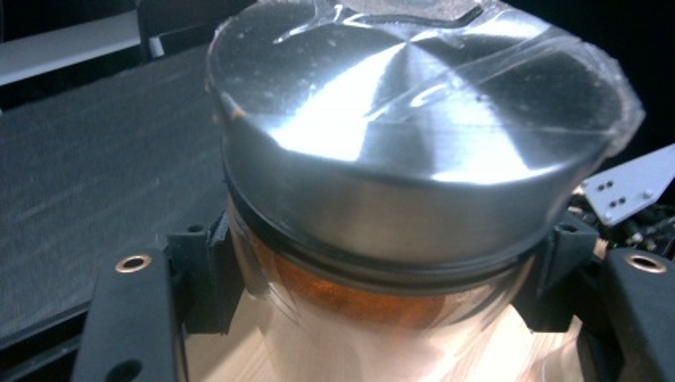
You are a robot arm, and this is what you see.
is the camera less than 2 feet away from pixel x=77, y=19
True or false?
False.
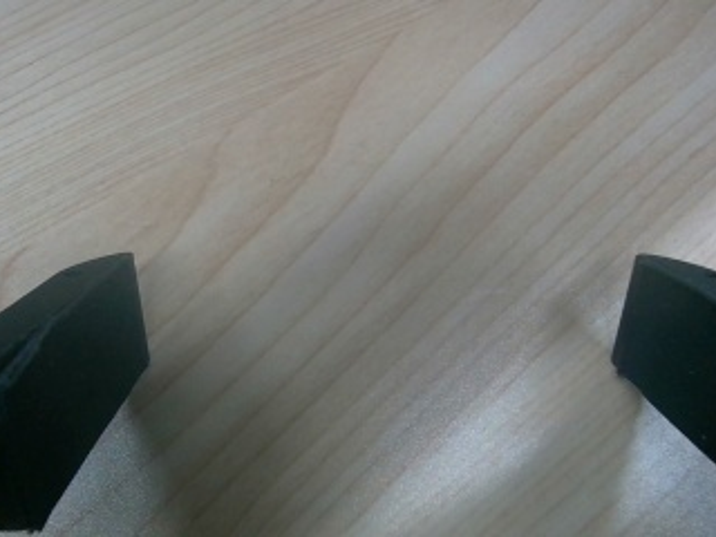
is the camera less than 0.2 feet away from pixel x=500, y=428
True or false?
False.
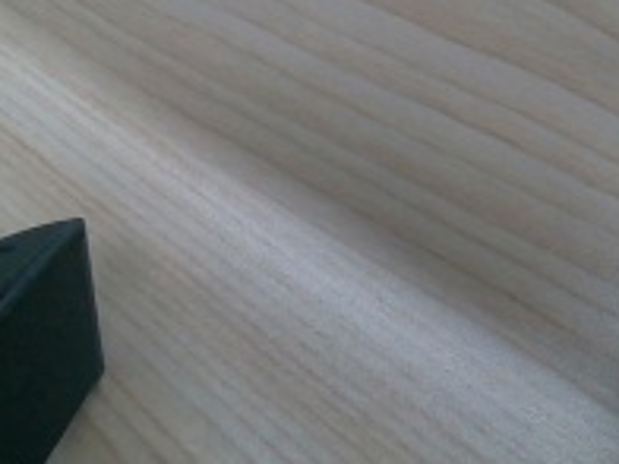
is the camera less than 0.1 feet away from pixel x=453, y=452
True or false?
False.
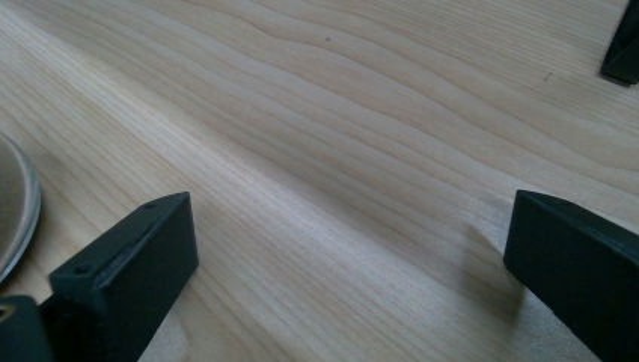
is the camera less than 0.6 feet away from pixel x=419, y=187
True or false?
True.
